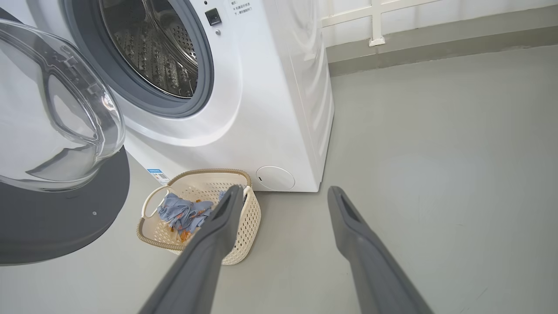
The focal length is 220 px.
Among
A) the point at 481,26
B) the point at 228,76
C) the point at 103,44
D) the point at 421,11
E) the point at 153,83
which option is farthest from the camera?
the point at 421,11

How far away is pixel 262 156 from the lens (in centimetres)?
51.4

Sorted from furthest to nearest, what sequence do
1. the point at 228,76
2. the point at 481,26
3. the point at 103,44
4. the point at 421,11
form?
the point at 421,11
the point at 481,26
the point at 103,44
the point at 228,76

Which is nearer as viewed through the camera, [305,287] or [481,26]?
[305,287]

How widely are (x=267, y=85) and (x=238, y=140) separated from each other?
0.16 m

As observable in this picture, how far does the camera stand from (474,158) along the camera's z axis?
0.51 metres

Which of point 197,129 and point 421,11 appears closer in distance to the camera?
point 197,129

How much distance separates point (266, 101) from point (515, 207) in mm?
528

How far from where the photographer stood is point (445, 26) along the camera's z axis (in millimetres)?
950

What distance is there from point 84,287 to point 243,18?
825 millimetres

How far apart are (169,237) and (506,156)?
84.9cm

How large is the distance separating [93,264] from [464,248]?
3.211 feet

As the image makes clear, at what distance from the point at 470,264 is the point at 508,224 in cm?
11.7

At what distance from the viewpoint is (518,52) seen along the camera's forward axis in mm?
756

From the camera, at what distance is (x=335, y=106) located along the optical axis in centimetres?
86.6

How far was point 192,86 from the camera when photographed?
0.55m

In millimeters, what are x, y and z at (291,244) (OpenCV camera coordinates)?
(29, 208, 502)

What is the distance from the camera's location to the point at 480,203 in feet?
1.42

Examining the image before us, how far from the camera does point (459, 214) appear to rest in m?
0.43

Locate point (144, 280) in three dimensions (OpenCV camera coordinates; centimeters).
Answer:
(-35.4, 33.0, 55.4)

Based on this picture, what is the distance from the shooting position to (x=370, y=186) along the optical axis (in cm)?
55.1

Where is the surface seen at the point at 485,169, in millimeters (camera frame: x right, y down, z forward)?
(474, 33, 480)

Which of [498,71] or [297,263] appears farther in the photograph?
[498,71]
